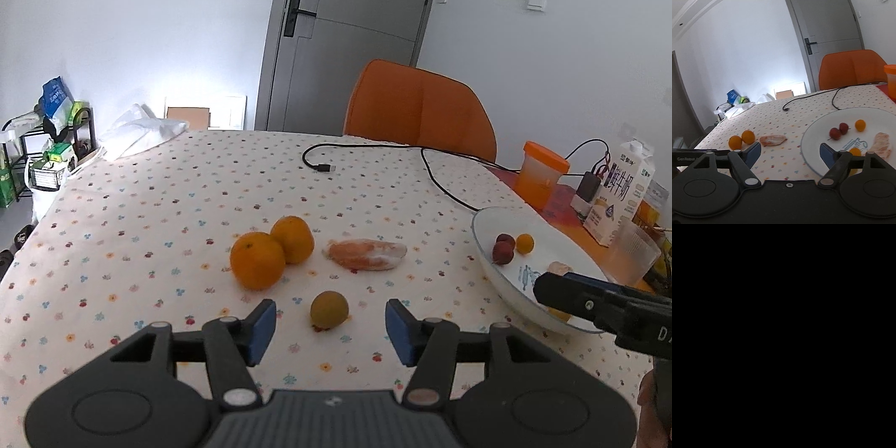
From the camera's viewpoint, the farther of the segment seen at (772,140) and the spot at pixel (752,65) is the spot at pixel (752,65).
The camera sees the oranges seen at (735,142) at a depth of 0.311 m.
The white plate seen at (889,119) is at a depth of 0.197 m.
Along the camera's viewing axis, the spot at pixel (785,4) is 1.311 m out.
The distance between the lens and the spot at pixel (877,47) is 0.977 m.
Of the two, the spot at pixel (802,45) and the spot at pixel (866,161), the one nearest the camera is the spot at pixel (866,161).
The z-distance from the camera to the spot at pixel (765,91) is 1.952 m.
